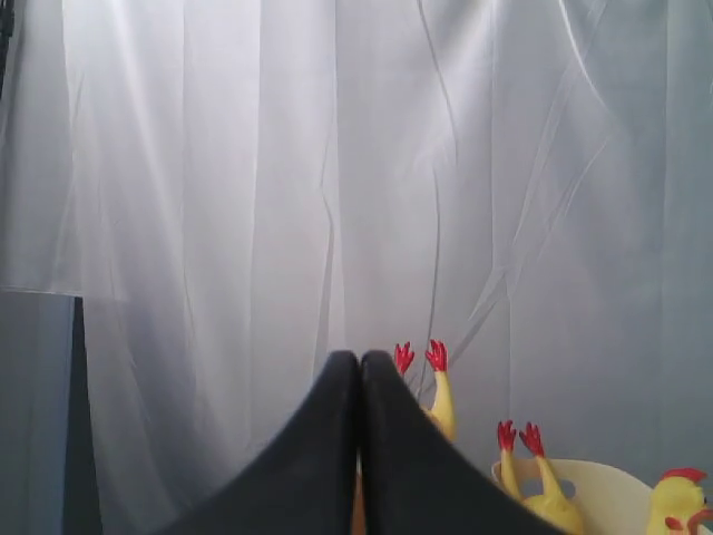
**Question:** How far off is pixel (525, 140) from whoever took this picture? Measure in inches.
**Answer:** About 34.7 in.

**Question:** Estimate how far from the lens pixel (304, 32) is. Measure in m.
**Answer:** About 0.841 m.

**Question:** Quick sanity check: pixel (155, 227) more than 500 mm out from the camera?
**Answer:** Yes.

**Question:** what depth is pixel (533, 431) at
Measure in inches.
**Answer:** About 29.6 in.

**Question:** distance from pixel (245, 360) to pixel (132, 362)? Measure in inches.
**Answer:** About 8.1 in.

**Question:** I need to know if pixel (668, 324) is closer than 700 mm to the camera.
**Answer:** No.

